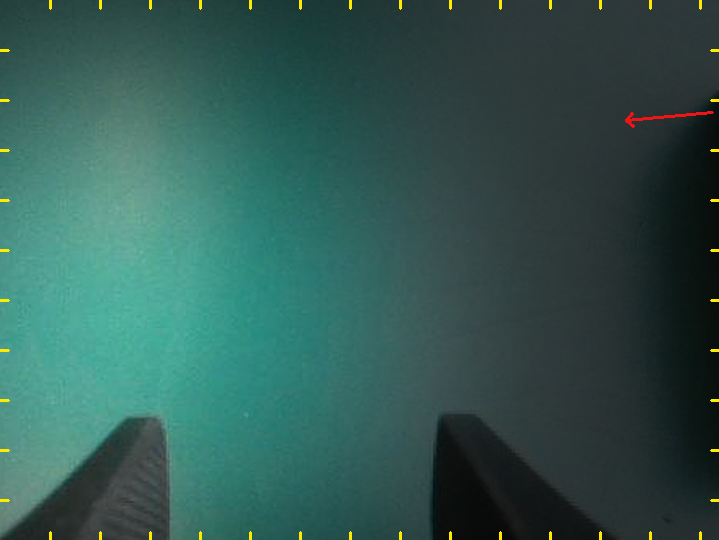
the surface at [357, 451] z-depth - 12.0 inches
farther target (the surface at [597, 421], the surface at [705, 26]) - The surface at [705, 26]
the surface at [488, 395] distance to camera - 12.4 inches
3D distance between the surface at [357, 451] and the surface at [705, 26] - 9.4 inches
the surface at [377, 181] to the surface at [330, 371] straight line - 3.4 inches
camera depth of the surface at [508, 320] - 12.8 inches
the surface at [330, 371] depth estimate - 12.4 inches
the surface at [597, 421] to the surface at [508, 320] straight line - 1.9 inches
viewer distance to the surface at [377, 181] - 13.6 inches
